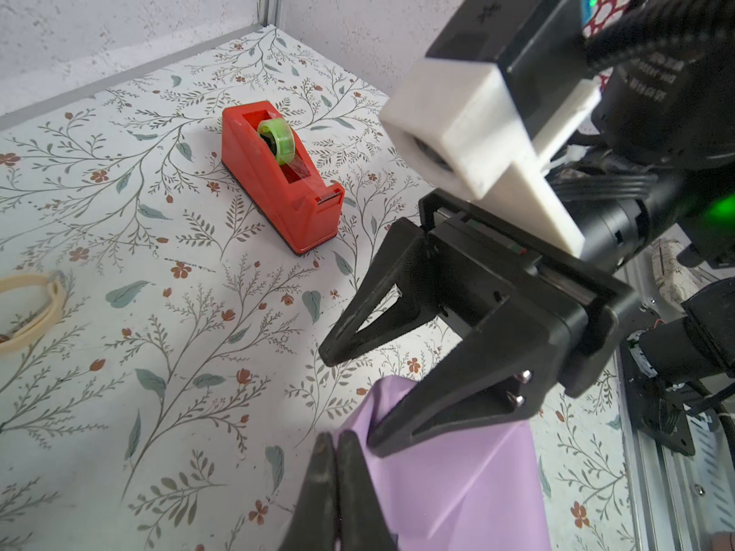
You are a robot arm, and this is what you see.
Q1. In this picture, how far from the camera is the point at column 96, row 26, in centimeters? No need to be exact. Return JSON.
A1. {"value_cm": 35}

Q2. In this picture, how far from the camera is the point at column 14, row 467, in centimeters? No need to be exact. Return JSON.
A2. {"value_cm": 17}

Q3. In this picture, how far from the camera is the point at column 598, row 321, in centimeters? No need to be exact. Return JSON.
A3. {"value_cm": 12}

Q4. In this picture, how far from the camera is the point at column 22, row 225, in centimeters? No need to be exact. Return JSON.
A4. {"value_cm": 24}

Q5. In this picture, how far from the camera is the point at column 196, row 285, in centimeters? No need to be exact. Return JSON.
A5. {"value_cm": 27}

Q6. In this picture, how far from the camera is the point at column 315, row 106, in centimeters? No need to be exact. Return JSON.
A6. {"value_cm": 48}

